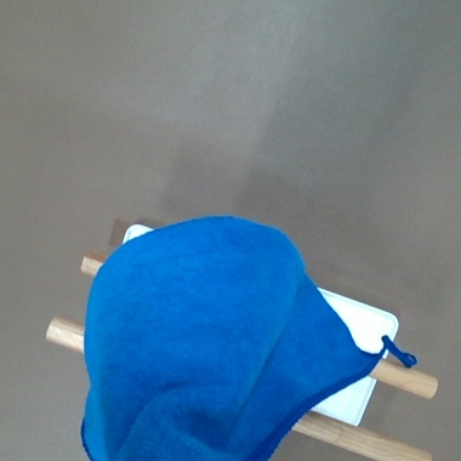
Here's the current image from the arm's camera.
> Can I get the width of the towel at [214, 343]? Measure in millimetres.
Approx. 116 mm
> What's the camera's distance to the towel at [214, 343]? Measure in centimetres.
Approx. 16.3 cm
